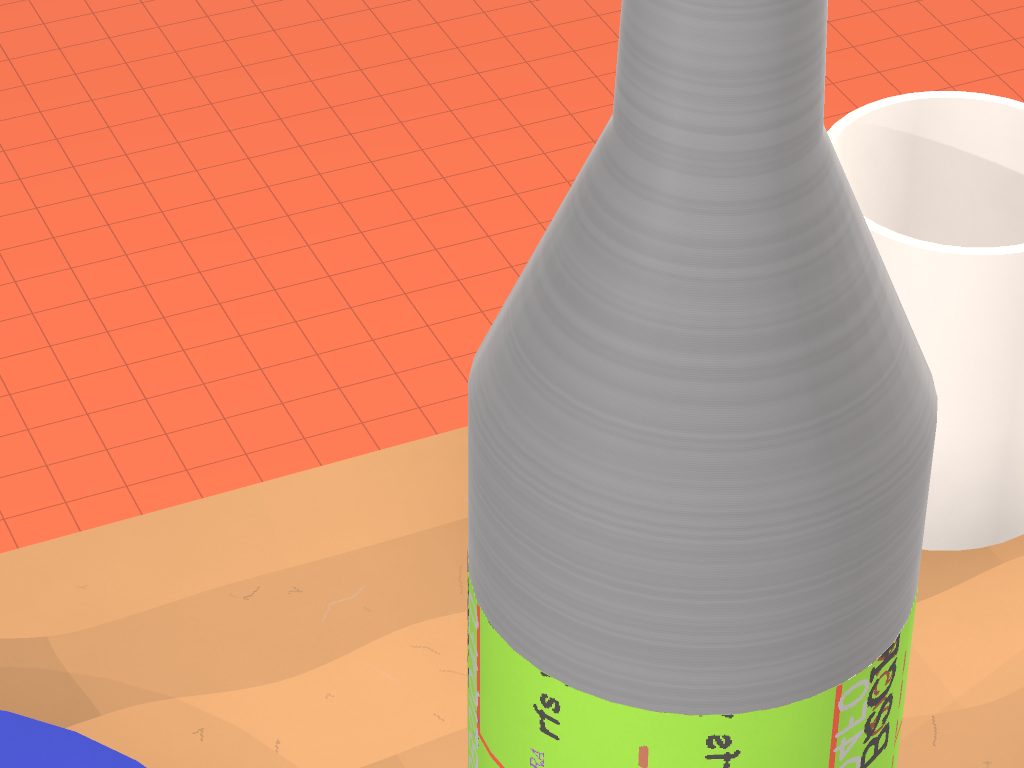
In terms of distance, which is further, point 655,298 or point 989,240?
point 989,240

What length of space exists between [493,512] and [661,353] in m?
0.046

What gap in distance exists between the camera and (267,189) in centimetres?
248.3

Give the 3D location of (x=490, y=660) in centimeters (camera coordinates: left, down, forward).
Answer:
(0.4, 4.6, 50.8)

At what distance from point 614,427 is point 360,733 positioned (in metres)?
0.249

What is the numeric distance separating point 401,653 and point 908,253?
15.0 centimetres

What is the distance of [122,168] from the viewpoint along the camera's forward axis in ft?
8.220

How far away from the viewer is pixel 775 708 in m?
0.489

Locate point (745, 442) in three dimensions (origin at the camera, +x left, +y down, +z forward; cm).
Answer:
(-3.5, 0.9, 46.2)

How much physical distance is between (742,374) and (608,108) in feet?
7.012

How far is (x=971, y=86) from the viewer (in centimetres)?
261.5

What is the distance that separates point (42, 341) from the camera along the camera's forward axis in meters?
2.319

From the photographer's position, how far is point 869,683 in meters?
0.500

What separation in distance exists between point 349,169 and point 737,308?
2064 millimetres

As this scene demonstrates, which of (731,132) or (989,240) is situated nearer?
(731,132)

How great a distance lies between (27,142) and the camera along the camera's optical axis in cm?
253.5

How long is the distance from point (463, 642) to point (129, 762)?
0.301 feet

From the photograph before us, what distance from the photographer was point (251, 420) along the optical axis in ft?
7.364

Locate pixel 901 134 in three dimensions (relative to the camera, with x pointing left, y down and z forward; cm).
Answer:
(-9.6, -6.1, 75.1)

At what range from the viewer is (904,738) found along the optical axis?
69.7 centimetres
